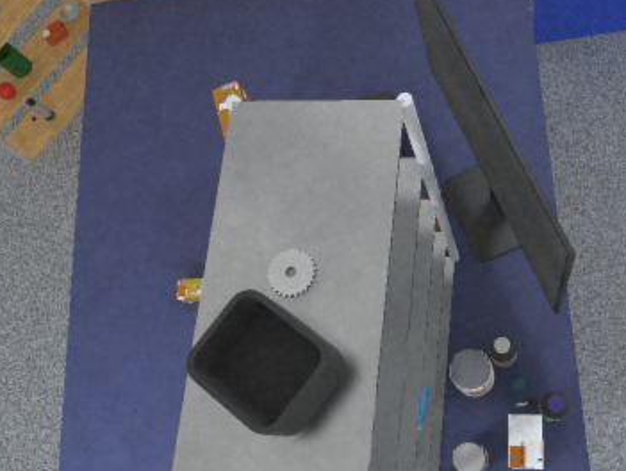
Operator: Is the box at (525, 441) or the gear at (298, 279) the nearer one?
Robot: The gear.
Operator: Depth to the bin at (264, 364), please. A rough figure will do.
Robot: 75 cm.
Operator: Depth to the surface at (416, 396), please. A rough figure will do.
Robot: 100 cm.
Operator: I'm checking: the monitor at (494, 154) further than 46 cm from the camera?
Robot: Yes.
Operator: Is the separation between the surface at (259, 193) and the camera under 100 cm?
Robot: Yes.
